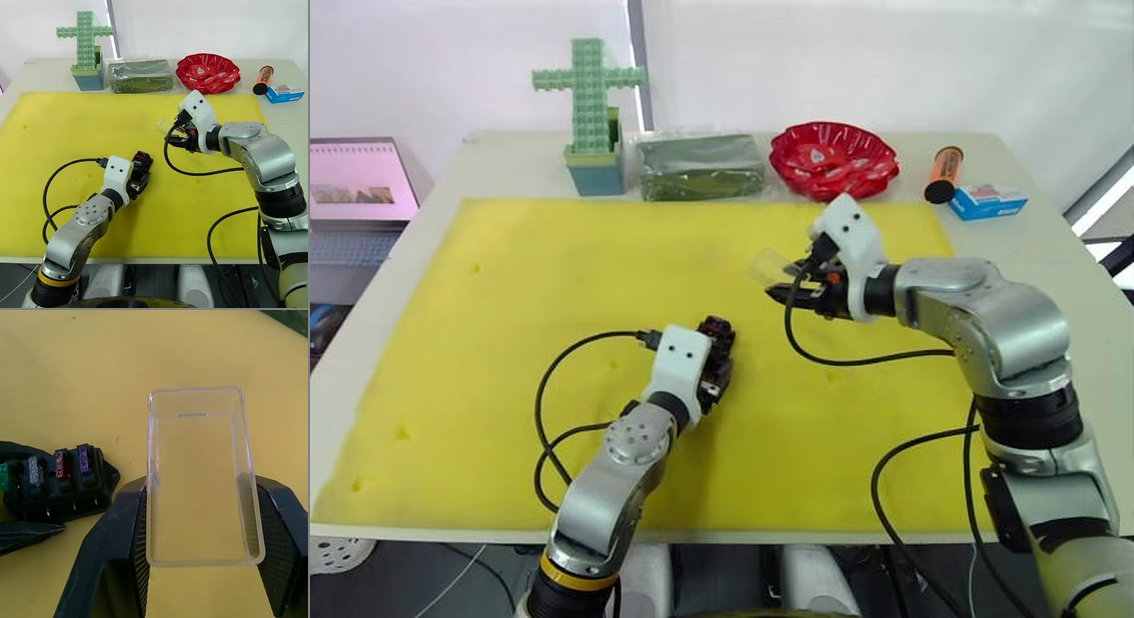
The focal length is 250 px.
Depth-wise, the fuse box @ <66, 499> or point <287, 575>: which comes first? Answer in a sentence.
It looks like point <287, 575> is nearer.
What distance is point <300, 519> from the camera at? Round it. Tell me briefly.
6 centimeters from the camera.
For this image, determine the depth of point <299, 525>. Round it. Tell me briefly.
Maybe 6 centimeters.
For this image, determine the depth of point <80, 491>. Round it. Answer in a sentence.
Point <80, 491> sits about 17 centimeters away.
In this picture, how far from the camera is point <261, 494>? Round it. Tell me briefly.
Roughly 8 centimeters from the viewpoint.
